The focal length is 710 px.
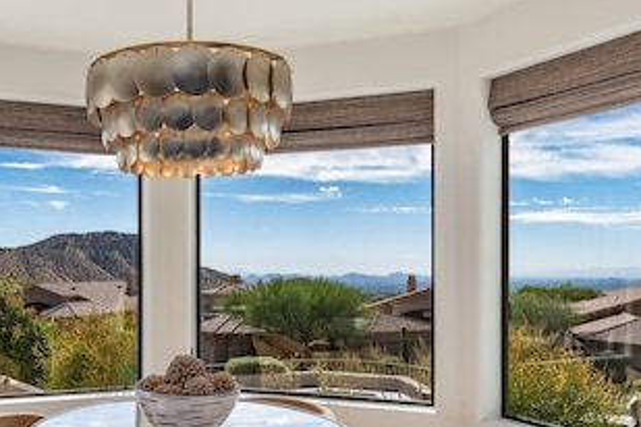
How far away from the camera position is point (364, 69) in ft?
13.7

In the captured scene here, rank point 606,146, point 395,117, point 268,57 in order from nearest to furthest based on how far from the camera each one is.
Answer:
point 268,57
point 606,146
point 395,117

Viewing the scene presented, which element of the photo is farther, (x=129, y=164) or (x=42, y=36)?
(x=42, y=36)

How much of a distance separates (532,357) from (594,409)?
0.39 metres

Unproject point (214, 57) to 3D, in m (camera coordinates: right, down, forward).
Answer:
(-0.31, -0.45, 2.09)

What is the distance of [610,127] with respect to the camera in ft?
11.5

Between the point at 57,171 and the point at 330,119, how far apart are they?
1682 millimetres

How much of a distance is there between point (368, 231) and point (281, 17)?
51.9 inches

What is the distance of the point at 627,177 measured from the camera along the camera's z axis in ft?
11.3

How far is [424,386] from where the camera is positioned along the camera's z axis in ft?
13.4

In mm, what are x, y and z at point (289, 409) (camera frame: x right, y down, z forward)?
(-142, 882, 3161)

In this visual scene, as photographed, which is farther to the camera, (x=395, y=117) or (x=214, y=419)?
(x=395, y=117)

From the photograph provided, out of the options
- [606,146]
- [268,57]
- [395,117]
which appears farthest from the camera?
[395,117]

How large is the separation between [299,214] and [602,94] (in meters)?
1.72

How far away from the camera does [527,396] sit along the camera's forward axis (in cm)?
375

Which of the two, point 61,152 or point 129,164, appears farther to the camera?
point 61,152

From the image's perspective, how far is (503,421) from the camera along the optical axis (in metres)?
3.78

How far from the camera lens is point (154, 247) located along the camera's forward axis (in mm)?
4383

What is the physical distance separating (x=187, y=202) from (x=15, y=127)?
1125 millimetres

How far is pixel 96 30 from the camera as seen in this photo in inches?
149

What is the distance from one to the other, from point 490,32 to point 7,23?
2.48 meters

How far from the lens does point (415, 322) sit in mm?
4139

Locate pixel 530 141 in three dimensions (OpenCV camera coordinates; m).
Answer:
(1.02, -0.34, 3.84)
